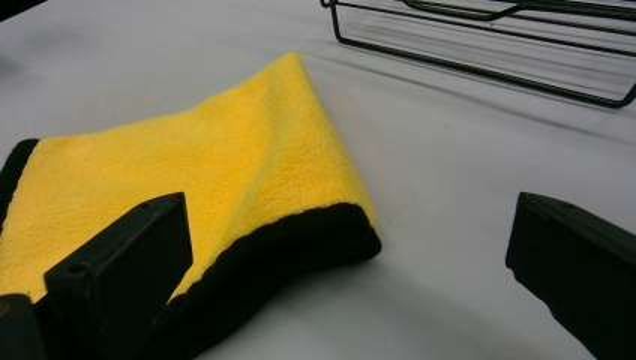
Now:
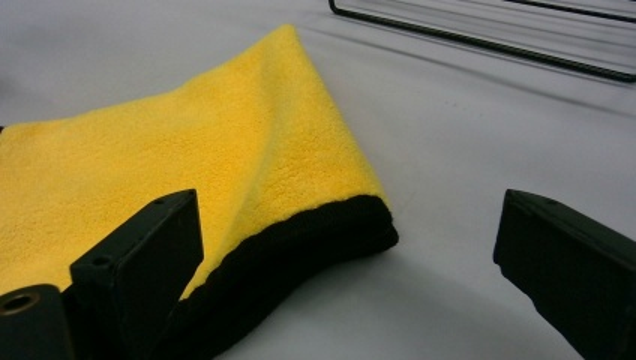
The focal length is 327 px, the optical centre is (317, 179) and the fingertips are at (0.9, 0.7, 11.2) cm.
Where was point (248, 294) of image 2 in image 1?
[239, 292]
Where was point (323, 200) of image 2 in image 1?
[308, 206]
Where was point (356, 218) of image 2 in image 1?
[335, 222]
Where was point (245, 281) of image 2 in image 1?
[237, 279]
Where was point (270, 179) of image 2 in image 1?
[263, 187]
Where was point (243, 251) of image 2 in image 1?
[235, 249]
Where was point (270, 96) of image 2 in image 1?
[273, 116]
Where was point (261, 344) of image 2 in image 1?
[250, 339]
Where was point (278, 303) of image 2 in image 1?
[266, 301]
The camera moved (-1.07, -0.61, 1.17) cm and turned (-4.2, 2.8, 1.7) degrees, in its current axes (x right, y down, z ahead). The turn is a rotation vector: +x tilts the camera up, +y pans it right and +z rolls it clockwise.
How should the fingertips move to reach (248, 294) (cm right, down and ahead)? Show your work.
In image 1: (239, 292)
Lens distortion: small
Without the rotation = (239, 292) rotated by (4.2, -2.8, -1.7) degrees = (227, 269)
Shift in y = 269 - 294 = -25 px
Pixels from centre = 269 - 179 = 90 px
Depth = (focal length × move down - pixels from centre × move ahead) / shift = (327 × (-0.61) - 90 × 1.17) / (-25) = (-199.47 - 105.3) / (-25) = -304.77 / (-25) = 12.2 cm
Right of the camera = (x - centre x) × depth / focal length = (248 - 317) × 12.2 / 327 = -2.6 cm
Down from the camera = (y - centre y) × depth / focal length = (294 - 179) × 12.2 / 327 = 4.3 cm
Offset = (right, down, depth) - fingertips = (-2.6, 4.3, 12.2) - (0.9, 0.7, 11.2) = (-3.5, 3.6, 1.0) cm
Is that point where the fingertips would close? no
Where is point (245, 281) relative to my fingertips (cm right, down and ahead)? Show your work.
In image 1: (237, 279)
Lens distortion: small
Without the rotation = (237, 279) rotated by (4.2, -2.8, -1.7) degrees = (224, 257)
Shift in y = 257 - 281 = -24 px
Pixels from centre = 257 - 179 = 78 px
Depth = (focal length × move down - pixels from centre × move ahead) / shift = (327 × (-0.61) - 78 × 1.17) / (-24) = (-199.47 - 91.26) / (-24) = -290.73 / (-24) = 12.1 cm
Right of the camera = (x - centre x) × depth / focal length = (245 - 317) × 12.1 / 327 = -2.7 cm
Down from the camera = (y - centre y) × depth / focal length = (281 - 179) × 12.1 / 327 = 3.8 cm
Offset = (right, down, depth) - fingertips = (-2.7, 3.8, 12.1) - (0.9, 0.7, 11.2) = (-3.6, 3.1, 0.9) cm
Is that point where the fingertips would close? no
